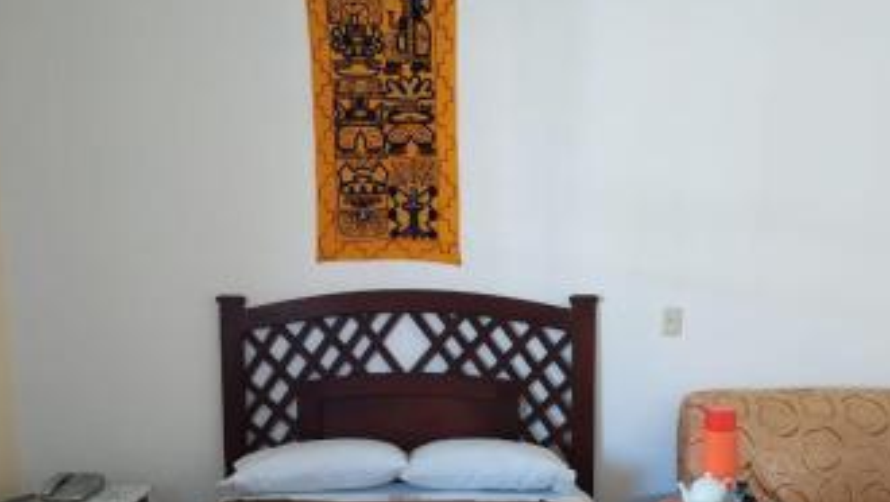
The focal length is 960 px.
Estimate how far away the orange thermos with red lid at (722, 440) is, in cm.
284.6
